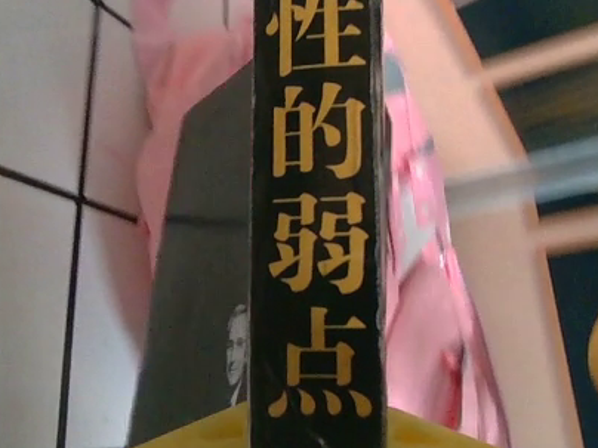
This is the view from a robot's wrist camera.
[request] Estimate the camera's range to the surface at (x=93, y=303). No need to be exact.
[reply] around 0.24 metres
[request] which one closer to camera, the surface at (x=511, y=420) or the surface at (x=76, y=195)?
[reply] the surface at (x=76, y=195)
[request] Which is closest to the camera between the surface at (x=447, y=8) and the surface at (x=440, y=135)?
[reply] the surface at (x=447, y=8)
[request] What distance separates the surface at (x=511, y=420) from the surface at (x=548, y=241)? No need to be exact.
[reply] around 0.24 metres
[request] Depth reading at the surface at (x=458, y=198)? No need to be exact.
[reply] around 0.84 metres
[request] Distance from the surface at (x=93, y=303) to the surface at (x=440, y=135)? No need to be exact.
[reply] around 0.55 metres
